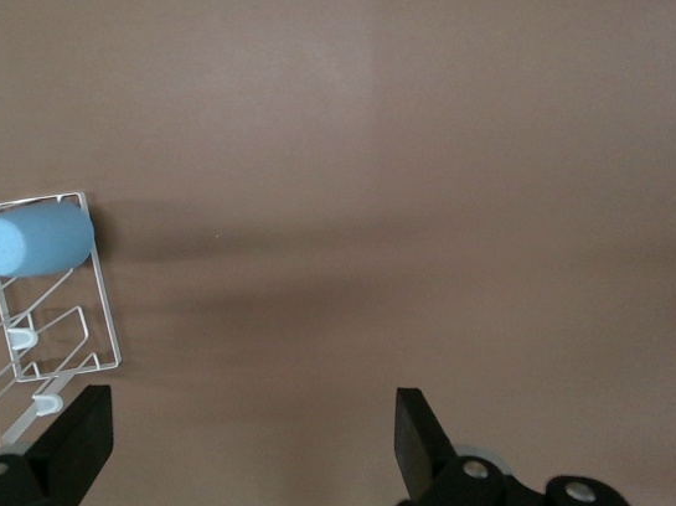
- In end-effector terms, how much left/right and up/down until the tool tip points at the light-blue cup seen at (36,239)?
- Translate 8.8 inches to the left and 0.5 inches up.
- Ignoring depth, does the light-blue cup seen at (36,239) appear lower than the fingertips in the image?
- No.
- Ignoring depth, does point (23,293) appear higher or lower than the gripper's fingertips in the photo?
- Point (23,293) is higher in the photo.
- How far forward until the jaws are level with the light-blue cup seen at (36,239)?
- Around 11.2 inches to go.
